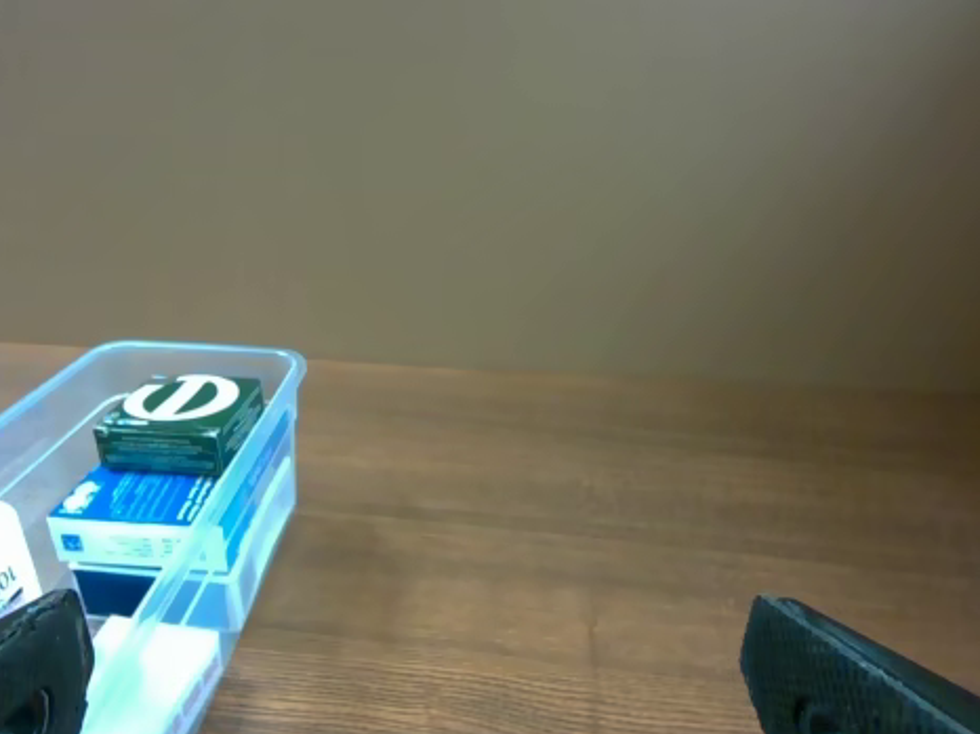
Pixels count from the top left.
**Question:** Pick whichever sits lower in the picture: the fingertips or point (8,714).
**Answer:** point (8,714)

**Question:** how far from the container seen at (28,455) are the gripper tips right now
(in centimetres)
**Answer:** 33.4

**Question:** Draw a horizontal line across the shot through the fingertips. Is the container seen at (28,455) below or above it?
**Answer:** above

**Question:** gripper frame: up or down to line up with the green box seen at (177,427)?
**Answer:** down

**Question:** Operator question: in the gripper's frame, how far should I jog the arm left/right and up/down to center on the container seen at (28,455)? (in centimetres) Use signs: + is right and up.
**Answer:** [-21.4, -11.3]

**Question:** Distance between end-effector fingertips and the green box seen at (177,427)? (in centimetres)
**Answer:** 25.6

